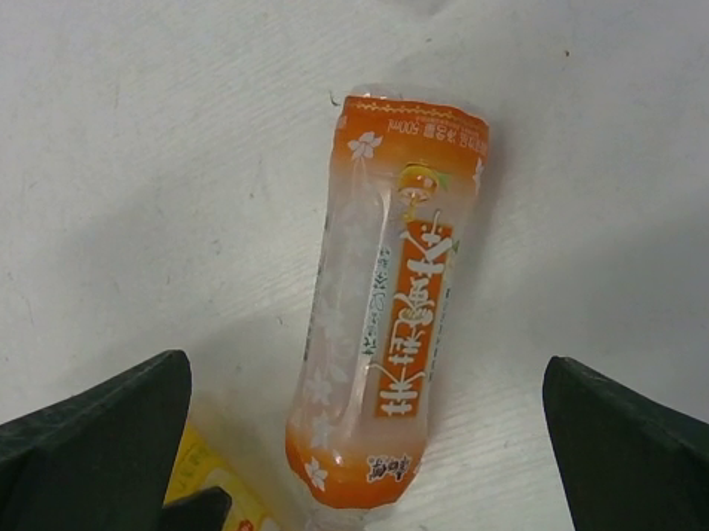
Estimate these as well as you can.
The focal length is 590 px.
1. What's the z-distance of point (x=338, y=146) from the camera, in mm? No need to be exact. Tell me briefly.
Around 233 millimetres.
2. What's farther from the viewpoint: point (x=391, y=113) or point (x=11, y=317)? Answer in a sentence.
I think point (x=11, y=317).
3. From this vantage point, how far off is point (x=204, y=27), in mm? No need to be exact. Tell me briefly.
About 316 millimetres.
4. Depth difference? point (x=18, y=247) vs. point (x=287, y=336). [mm] No need to be exact. Answer in a sentence.
My estimate is 54 millimetres.
5. What's the depth to point (x=24, y=156), in mm? No need to be exact. Tell me briefly.
Depth: 359 millimetres.
